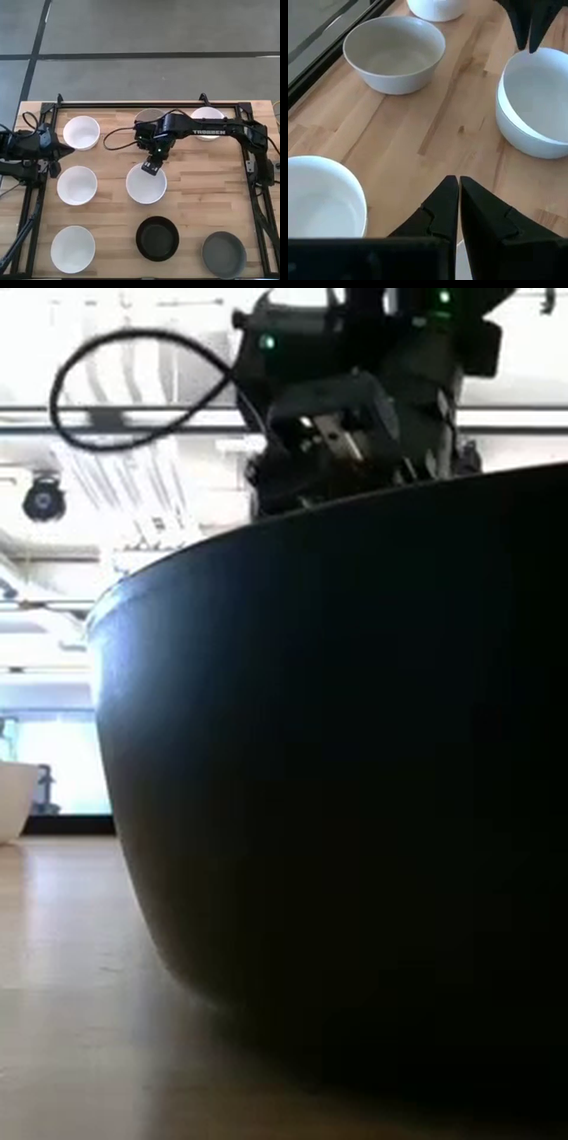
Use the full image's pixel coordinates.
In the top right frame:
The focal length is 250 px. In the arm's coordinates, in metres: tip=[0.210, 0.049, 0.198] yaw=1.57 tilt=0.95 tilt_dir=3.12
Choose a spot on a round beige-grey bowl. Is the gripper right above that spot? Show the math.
Round beige-grey bowl: pixel (394, 53)
Where the gripper would land: (441, 267)
Error right in the picture ≈ -0.083 m
Error up in the picture ≈ 0.361 m
Picture right, in the arm's axes = (cos(yaw), sin(yaw)) = (cos(1.57), sin(1.57)) = (0.001, 1.000)
Picture up, in the arm's axes = (-sin(yaw), cos(yaw)) = (-1.000, 0.001)
Move = error right × picture right + error up × picture up = -0.083 × (0.001, 1.000) + 0.361 × (-1.000, 0.001) = (-0.361, -0.083) m
New position = tip + move = (0.210, 0.049) + (-0.361, -0.083) = (-0.151, -0.034) m
Distance to move = √((-0.361)² + (-0.083)²) = 0.370 m
Lined up (within 0.02 m)? 0.370 ≥ 0.02, so no
